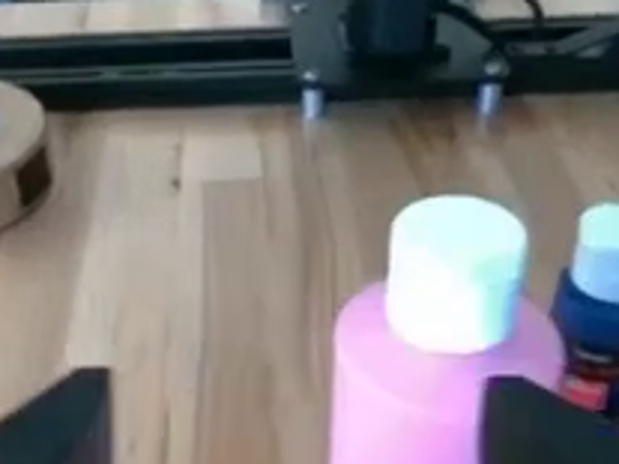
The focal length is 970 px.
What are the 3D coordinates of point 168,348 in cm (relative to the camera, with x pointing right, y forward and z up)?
(-6.1, 41.2, -5.0)

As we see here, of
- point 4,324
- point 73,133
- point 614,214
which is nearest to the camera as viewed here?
point 614,214

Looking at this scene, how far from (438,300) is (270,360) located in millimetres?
216

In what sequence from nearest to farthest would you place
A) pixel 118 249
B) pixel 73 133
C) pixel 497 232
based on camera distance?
1. pixel 497 232
2. pixel 118 249
3. pixel 73 133

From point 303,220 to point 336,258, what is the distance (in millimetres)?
38

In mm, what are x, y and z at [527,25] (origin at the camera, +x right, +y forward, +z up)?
(139, 645, 133)

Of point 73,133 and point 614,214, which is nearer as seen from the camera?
point 614,214

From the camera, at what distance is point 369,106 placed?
0.60 m

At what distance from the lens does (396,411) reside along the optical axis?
0.662 feet

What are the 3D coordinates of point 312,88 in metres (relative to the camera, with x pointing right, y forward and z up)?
(0.000, 0.577, 0.084)

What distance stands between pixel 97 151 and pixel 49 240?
89mm

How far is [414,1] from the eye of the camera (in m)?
0.58

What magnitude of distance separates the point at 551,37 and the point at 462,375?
1.587ft

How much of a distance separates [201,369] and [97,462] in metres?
0.31

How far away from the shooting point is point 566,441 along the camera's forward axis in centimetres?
8.9

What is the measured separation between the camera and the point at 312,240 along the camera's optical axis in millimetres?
480

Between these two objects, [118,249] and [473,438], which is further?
[118,249]

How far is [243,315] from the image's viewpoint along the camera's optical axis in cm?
43.0

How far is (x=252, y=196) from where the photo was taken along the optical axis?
1.677ft

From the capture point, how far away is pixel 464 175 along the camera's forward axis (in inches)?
21.00

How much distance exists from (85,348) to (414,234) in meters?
0.25

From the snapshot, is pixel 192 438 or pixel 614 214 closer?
pixel 614 214

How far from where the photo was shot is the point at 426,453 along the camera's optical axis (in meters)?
0.20
